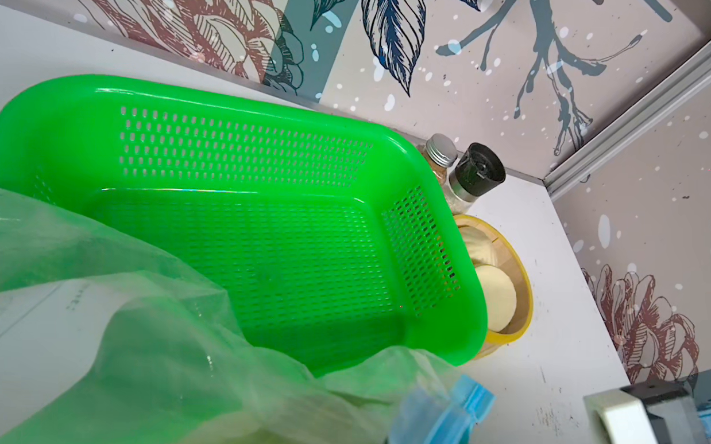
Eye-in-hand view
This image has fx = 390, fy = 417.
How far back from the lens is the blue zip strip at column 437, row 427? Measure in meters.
0.084m
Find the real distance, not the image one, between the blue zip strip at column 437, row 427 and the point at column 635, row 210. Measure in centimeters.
81.5cm
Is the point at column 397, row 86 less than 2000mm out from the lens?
Yes
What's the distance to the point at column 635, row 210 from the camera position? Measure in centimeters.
69.7cm
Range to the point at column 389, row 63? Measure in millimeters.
601mm
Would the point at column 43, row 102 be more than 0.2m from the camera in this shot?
Yes
